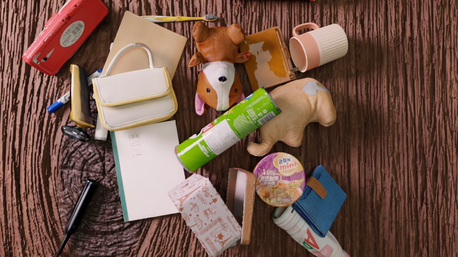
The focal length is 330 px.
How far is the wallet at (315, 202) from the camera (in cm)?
73.1
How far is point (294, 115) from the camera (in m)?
0.694
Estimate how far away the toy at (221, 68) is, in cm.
71.6
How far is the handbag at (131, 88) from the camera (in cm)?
70.1
